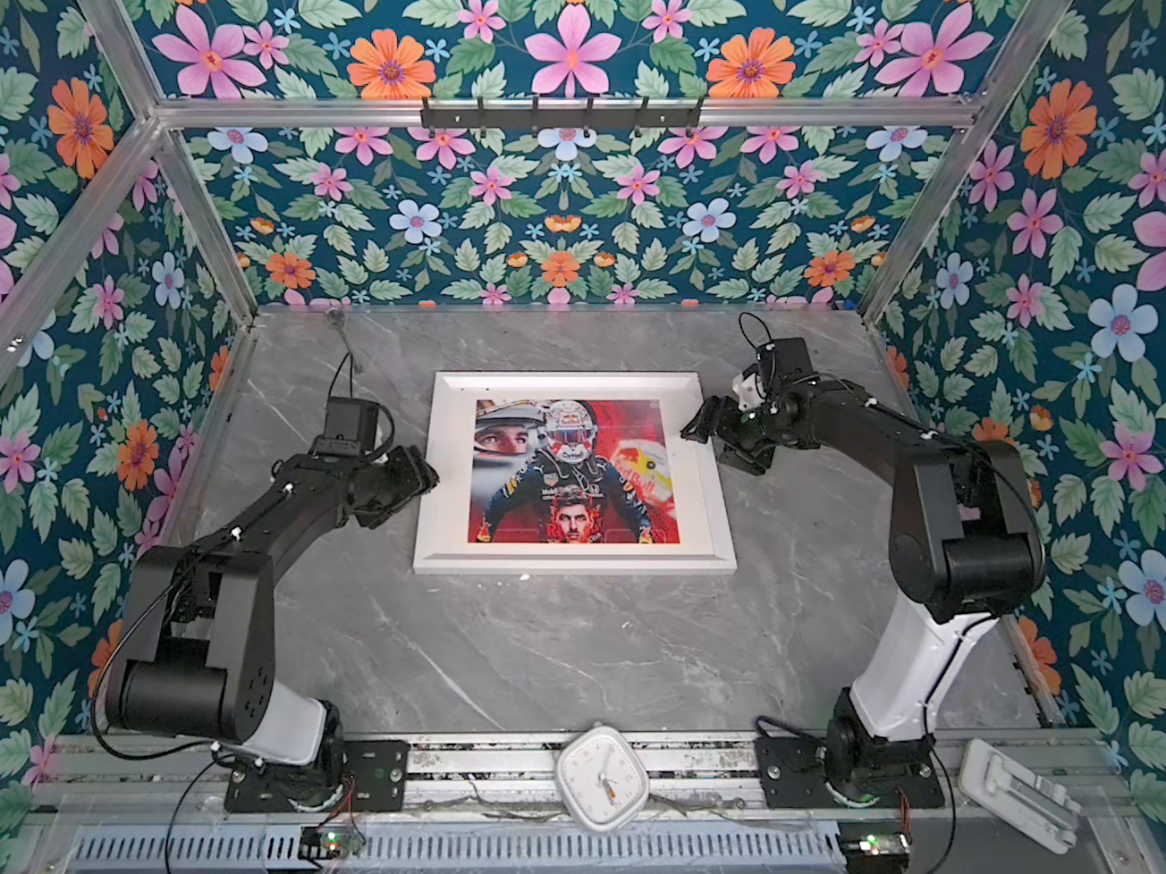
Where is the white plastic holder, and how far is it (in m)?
(992, 777), 0.728 m
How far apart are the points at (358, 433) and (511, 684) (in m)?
0.372
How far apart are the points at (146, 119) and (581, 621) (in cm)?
92.5
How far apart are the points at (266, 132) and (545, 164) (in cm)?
42.5
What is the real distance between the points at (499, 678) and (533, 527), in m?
0.206
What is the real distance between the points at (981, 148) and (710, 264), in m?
0.427
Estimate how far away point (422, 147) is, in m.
1.005
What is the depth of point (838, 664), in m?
0.837
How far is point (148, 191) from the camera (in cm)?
97.1
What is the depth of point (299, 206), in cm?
108.8
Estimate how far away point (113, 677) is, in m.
0.444
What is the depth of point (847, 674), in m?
0.820
